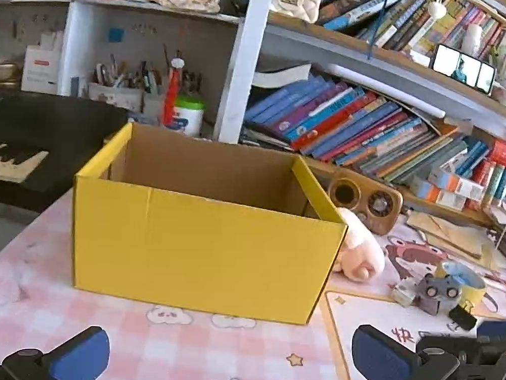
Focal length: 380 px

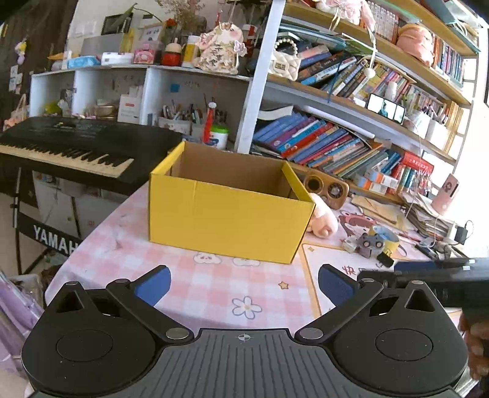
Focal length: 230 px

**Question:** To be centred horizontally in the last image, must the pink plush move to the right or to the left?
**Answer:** Left

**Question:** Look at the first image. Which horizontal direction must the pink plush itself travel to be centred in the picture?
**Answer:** Left

